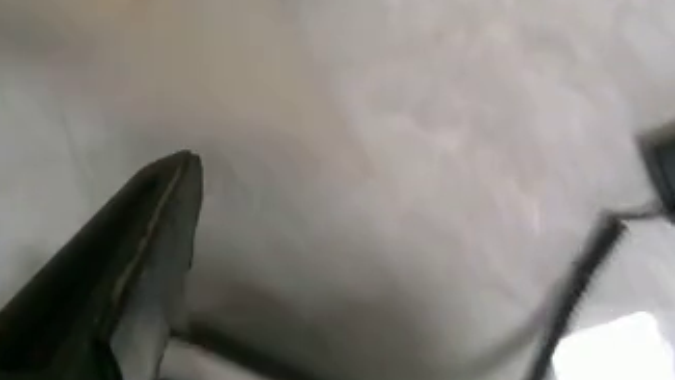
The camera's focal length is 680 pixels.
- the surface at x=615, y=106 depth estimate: 73.8cm
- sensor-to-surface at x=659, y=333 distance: 72.1cm
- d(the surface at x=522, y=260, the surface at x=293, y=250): 26.5cm
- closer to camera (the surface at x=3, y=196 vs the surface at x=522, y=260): the surface at x=522, y=260
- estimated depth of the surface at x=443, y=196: 77.1cm
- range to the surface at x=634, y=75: 73.5cm
